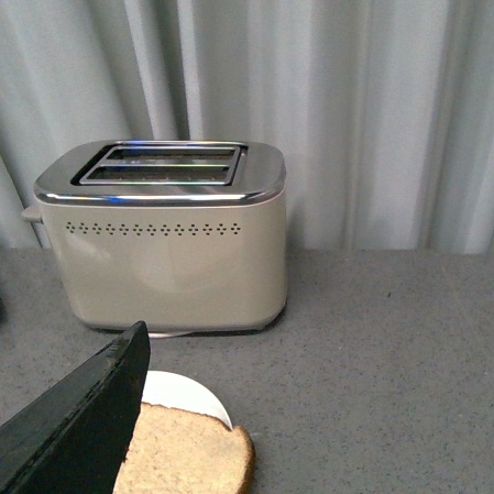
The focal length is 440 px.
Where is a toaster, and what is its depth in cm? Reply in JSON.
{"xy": [167, 230], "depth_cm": 41.8}
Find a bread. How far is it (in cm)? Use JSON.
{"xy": [182, 452], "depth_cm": 35.5}
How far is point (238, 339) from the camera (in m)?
0.496
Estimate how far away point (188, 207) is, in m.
0.403
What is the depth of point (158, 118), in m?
0.570
